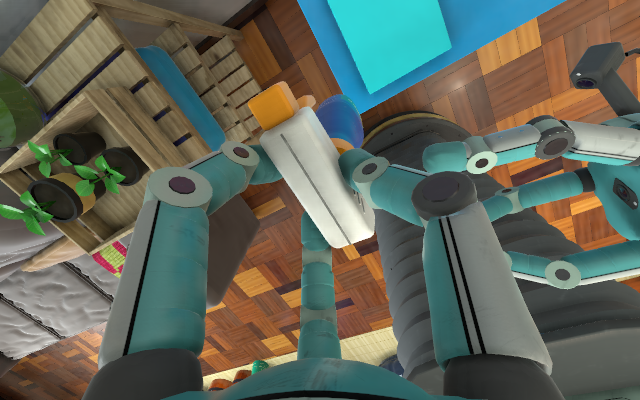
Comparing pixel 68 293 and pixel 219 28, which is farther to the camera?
pixel 68 293

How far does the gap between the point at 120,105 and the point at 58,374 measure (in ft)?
12.323

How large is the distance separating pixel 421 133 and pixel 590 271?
2.800 ft

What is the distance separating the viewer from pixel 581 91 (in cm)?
106.7

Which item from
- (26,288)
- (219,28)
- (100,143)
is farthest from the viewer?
(26,288)

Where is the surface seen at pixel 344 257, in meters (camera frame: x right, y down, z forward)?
(0.151, 0.355, 1.593)

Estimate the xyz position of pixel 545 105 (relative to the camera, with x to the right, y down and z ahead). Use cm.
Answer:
(96.4, -40.4, 110.3)

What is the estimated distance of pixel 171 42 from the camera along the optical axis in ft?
2.133

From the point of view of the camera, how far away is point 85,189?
1.410ft

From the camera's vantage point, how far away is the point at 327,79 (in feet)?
3.711

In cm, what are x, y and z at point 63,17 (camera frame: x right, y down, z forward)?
(-43.3, -30.8, 43.6)

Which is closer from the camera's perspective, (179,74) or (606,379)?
(606,379)

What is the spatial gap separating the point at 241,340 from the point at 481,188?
217.7 centimetres

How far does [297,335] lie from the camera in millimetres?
1998

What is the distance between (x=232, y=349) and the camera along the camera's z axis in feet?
7.100

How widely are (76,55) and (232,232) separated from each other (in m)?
0.825

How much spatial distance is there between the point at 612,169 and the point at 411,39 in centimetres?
21.9

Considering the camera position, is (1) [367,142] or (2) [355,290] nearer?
(1) [367,142]

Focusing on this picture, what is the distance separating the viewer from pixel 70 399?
2.907m

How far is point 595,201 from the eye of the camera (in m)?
1.283

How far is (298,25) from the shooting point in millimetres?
1047

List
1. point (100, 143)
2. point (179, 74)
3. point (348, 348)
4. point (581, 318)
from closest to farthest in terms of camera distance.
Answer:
1. point (581, 318)
2. point (100, 143)
3. point (179, 74)
4. point (348, 348)

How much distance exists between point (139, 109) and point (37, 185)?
0.249 metres
